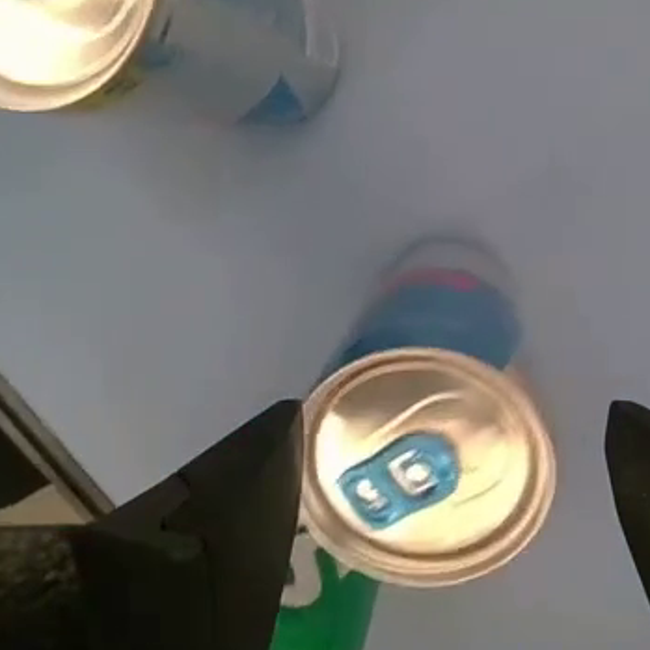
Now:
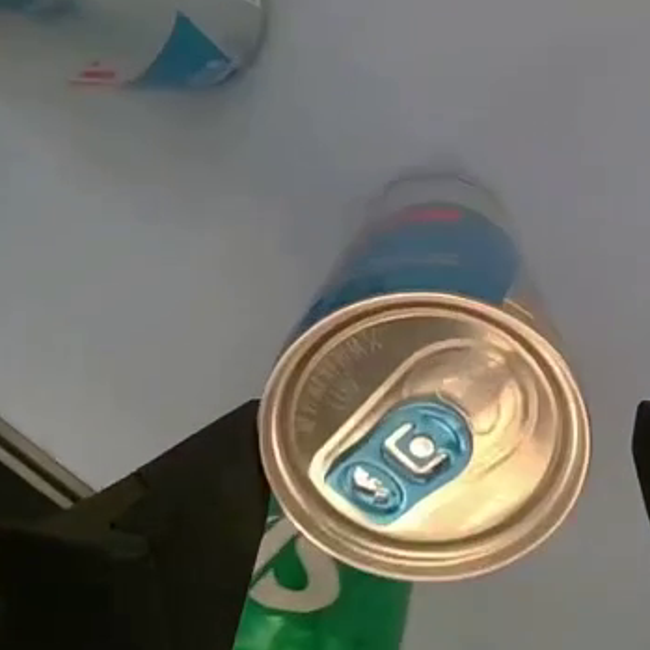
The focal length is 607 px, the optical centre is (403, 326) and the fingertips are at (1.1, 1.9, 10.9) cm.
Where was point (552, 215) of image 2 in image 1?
[551, 289]
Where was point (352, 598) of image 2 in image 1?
[326, 600]
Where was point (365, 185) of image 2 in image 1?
[388, 237]
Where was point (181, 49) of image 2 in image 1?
[273, 101]
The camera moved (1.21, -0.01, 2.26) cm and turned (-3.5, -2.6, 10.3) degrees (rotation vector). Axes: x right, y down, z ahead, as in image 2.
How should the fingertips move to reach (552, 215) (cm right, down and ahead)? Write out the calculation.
In image 1: (551, 289)
Lens distortion: small, but the shift is too small to rely on once the turn is undone
Estimated depth ≈ 20.5 cm
Right of the camera = (x - centre x) × depth / focal length = (552 - 403) × 20.5 / 607 = 5.0 cm
Down from the camera = (y - centre y) × depth / focal length = (215 - 326) × 20.5 / 607 = -3.7 cm
Offset = (right, down, depth) - fingertips = (5.0, -3.7, 20.5) - (1.1, 1.9, 10.9) = (3.9, -5.6, 9.6) cm
Between the fingers? no
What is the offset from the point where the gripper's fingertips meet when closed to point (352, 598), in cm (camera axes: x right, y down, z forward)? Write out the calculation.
In image 1: (326, 600)
Lens distortion: small
Without the rotation = (326, 600) rotated by (3.5, 2.6, -10.3) degrees = (401, 563)
Disparity in x = 401 - 352 = 49 px
Pixels from centre = 401 - 403 = -2 px
Depth = (focal length × move right - pixels from centre × move ahead) / disparity = (607 × 1.21 - (-2) × 2.26) / 49 = (734.47 - (-4.52)) / 49 = 738.99 / 49 = 15.1 cm
Right of the camera = (x - centre x) × depth / focal length = (352 - 403) × 15.1 / 607 = -1.3 cm
Down from the camera = (y - centre y) × depth / focal length = (598 - 326) × 15.1 / 607 = 6.8 cm
Offset = (right, down, depth) - fingertips = (-1.3, 6.8, 15.1) - (1.1, 1.9, 10.9) = (-2.4, 4.9, 4.2) cm
Between the fingers? no
